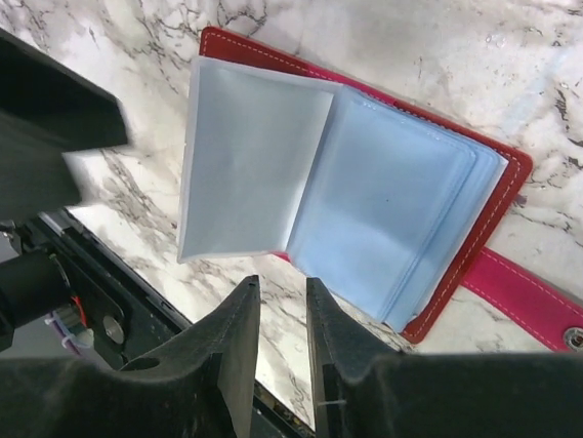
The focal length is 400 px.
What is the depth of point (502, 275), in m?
0.166
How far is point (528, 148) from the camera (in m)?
0.147
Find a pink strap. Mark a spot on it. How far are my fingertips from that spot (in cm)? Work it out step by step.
Where the fingertips would meet: pixel (282, 285), depth: about 14.9 cm
Pink strap: pixel (533, 304), depth: about 15.9 cm
Forward = object depth - fingertip depth = 15.9 - 14.9 = 1.0 cm
Right of the fingertips: about 10.0 cm
Down from the fingertips: about 0.9 cm
Total distance = sqrt(forward^2 + right^2 + down^2) = sqrt(1.0^2 + 10.0^2 + 0.9^2) = 10.1 cm
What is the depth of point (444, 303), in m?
0.185
